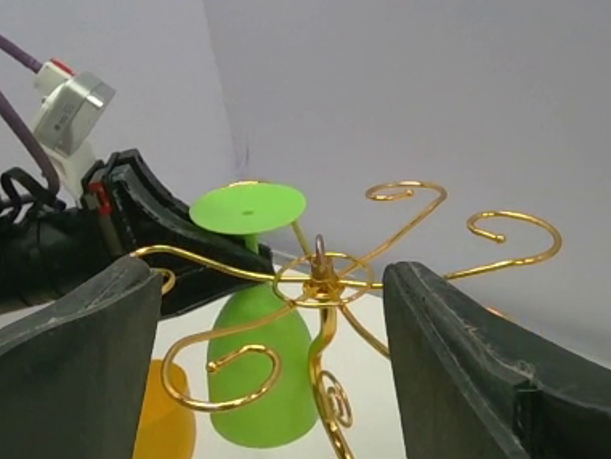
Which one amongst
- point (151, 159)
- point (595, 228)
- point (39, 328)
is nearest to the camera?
point (39, 328)

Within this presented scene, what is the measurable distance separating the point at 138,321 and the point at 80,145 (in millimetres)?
257

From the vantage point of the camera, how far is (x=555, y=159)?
2.241 ft

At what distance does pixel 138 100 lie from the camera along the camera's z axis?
33.28 inches

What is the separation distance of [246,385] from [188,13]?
61.9 centimetres

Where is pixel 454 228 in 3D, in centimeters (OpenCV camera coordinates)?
(19.0, -0.2, 81.3)

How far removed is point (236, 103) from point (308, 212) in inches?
7.87

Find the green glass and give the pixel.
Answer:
(260, 377)

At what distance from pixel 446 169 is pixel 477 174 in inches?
1.53

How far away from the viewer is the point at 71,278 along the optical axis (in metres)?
0.386

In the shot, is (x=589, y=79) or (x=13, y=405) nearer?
(x=13, y=405)

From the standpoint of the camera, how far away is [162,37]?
2.791 ft

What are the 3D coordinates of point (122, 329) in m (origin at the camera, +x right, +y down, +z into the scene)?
(-0.034, 0.019, 0.117)

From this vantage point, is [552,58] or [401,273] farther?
[552,58]

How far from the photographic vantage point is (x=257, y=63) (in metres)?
0.883

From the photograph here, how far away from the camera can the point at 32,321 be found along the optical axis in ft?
0.326

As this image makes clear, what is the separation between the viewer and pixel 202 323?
2.896ft

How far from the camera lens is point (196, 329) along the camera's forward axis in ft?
2.852
